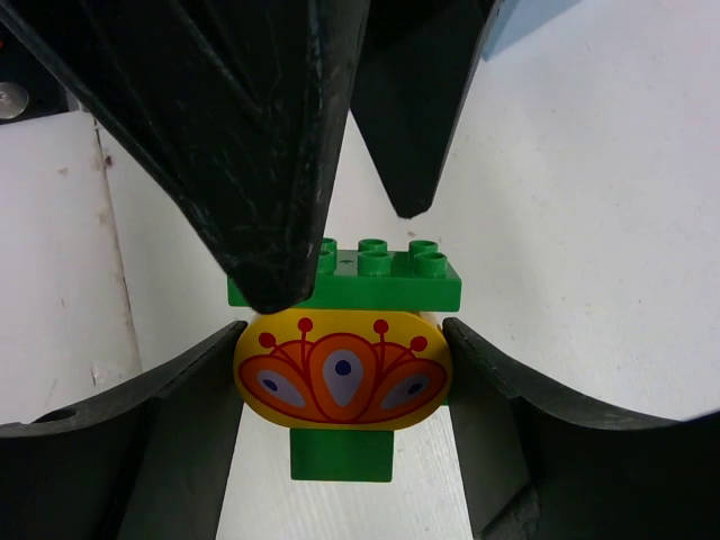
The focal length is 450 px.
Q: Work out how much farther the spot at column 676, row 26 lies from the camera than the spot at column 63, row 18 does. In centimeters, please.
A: ~35.1 cm
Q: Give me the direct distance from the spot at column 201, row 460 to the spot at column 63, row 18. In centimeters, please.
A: ~9.0 cm
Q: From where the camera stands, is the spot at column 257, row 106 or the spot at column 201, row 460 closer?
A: the spot at column 257, row 106
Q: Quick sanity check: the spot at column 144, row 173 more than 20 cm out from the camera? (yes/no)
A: yes
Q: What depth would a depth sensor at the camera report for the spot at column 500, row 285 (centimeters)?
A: ~33.4 cm
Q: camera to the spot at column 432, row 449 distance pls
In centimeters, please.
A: ~30.0 cm
